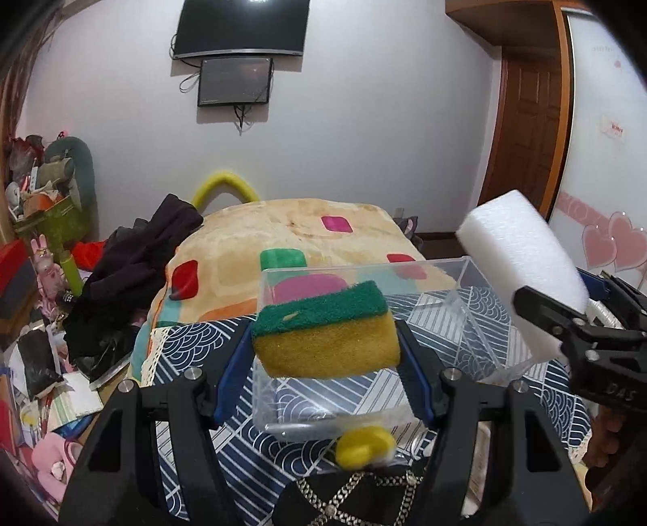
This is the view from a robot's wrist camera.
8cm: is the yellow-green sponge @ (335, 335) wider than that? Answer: no
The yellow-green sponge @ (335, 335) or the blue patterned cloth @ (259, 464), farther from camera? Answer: the blue patterned cloth
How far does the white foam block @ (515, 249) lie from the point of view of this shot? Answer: 12.2cm
